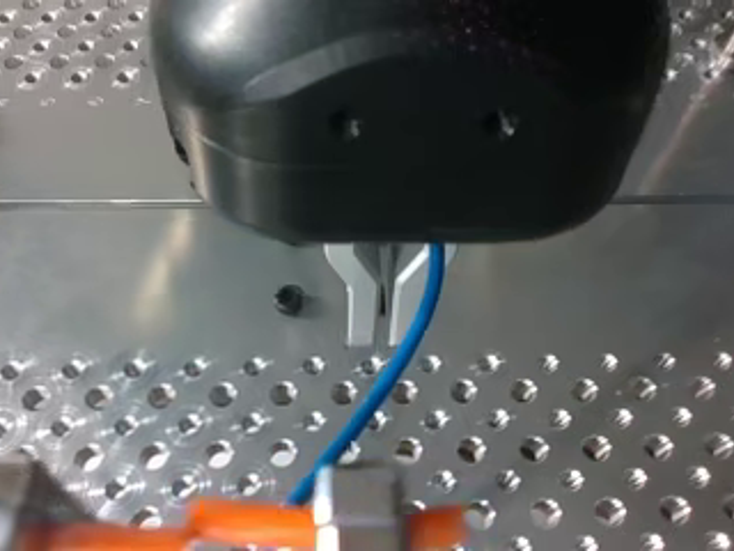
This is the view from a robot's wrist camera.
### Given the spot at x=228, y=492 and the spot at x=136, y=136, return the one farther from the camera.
spot at x=136, y=136

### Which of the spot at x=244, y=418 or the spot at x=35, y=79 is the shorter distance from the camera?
spot at x=244, y=418

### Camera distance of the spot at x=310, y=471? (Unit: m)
0.214

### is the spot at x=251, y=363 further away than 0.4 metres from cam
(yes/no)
No

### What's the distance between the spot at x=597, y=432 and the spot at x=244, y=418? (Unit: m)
0.115

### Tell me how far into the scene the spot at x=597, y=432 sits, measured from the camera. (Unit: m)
0.229

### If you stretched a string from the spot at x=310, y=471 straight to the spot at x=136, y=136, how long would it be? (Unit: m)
0.158

